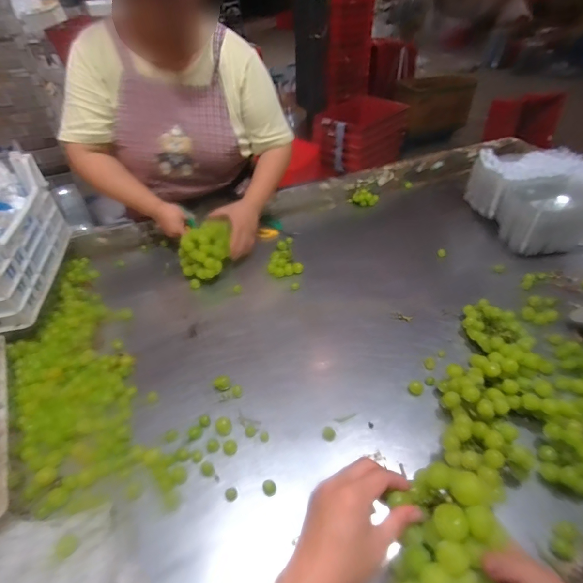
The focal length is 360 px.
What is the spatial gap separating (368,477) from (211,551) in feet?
1.157

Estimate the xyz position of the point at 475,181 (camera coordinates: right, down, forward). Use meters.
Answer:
(0.546, -0.327, 1.061)

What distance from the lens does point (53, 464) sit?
60.2 centimetres

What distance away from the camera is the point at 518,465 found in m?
0.535

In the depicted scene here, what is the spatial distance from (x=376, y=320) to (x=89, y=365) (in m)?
0.616

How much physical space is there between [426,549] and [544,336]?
0.641m

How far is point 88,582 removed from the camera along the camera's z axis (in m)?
0.460

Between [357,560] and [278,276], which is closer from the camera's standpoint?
[357,560]

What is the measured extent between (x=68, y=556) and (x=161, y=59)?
97.3cm

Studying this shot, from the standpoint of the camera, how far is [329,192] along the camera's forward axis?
1261mm

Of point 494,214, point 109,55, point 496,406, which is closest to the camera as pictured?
point 496,406

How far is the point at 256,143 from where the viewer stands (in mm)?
1051

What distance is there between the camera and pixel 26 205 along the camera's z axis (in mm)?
806

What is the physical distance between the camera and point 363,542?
0.927 feet

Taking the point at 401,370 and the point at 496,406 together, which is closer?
the point at 496,406

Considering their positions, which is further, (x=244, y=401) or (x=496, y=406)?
(x=244, y=401)

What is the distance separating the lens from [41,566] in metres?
0.470

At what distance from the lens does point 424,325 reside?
79.6 centimetres

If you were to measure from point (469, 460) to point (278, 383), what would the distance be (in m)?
0.350

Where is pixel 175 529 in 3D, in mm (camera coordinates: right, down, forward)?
(-173, 353, 530)

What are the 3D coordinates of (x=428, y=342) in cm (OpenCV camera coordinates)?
(29.4, 10.8, 76.4)

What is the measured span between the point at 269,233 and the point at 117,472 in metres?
0.741

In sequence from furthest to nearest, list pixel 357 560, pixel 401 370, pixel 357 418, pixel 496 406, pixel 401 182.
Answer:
pixel 401 182 → pixel 401 370 → pixel 357 418 → pixel 496 406 → pixel 357 560
